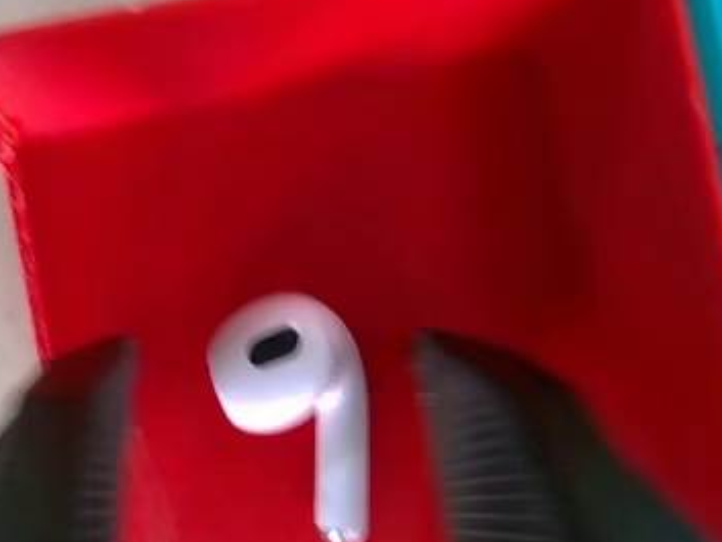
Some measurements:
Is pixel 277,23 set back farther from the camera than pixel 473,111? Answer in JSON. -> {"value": false}
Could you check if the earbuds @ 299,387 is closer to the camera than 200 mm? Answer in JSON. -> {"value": true}
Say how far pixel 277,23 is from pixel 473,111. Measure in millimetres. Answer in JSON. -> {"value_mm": 33}
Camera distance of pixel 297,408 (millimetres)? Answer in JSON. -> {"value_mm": 103}
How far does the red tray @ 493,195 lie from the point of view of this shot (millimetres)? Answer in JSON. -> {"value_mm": 117}
